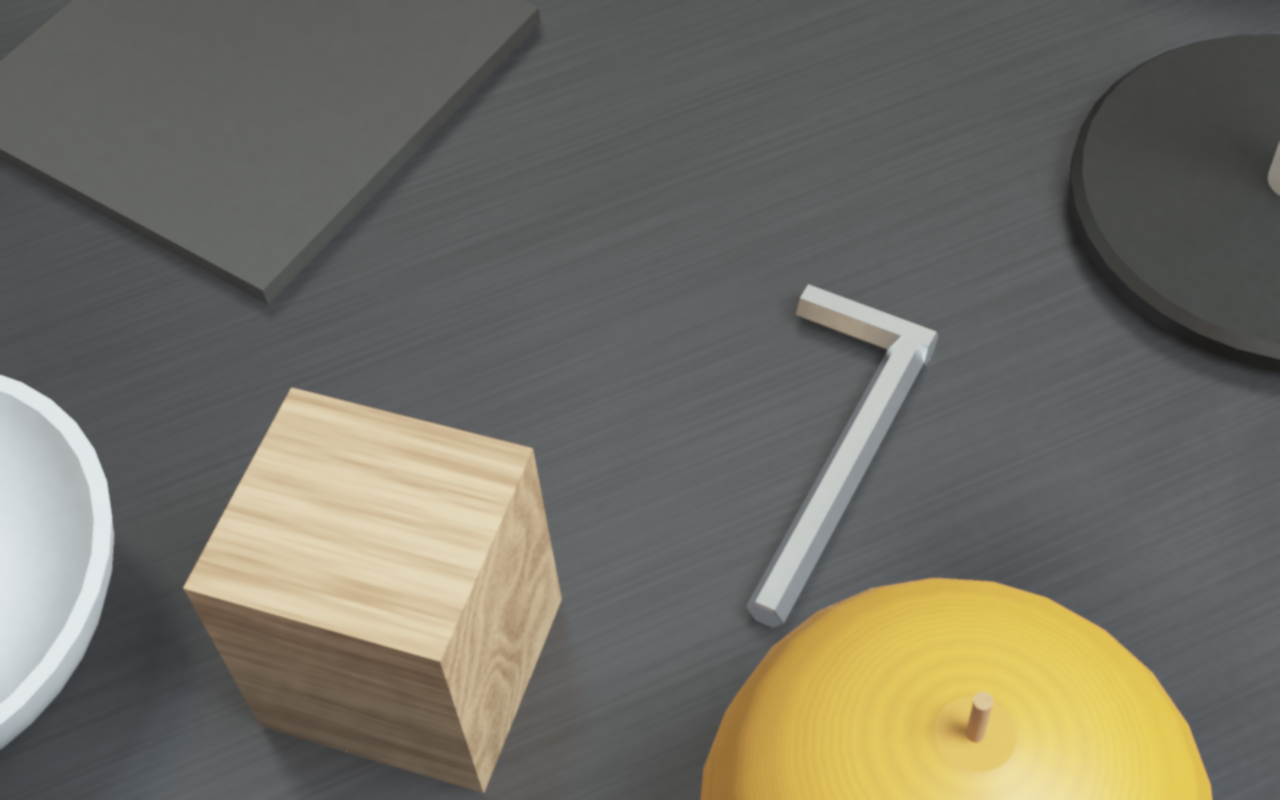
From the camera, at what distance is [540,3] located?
0.417 metres

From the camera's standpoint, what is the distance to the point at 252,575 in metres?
0.272

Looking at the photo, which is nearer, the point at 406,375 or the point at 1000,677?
the point at 1000,677

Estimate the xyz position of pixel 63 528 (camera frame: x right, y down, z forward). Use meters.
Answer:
(-0.108, 0.024, 0.326)

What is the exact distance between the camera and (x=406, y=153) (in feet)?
1.274

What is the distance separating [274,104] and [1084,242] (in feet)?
0.597

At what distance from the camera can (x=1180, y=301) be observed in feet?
1.134

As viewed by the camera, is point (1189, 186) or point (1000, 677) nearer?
point (1000, 677)

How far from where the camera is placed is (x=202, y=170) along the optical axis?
0.385 metres

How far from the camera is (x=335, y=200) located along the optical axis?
0.378 metres

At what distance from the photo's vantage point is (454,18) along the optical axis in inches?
16.09

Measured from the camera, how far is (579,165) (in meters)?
0.386

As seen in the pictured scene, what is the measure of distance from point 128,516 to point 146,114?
10.5 cm

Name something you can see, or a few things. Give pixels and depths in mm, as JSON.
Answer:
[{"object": "hex key", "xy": [849, 447], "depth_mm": 332}]

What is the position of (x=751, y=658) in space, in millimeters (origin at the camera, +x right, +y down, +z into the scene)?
(20, 47, 315)

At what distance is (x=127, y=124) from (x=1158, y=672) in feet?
0.823

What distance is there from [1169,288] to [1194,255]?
1.0 centimetres

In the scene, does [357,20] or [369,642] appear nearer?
[369,642]
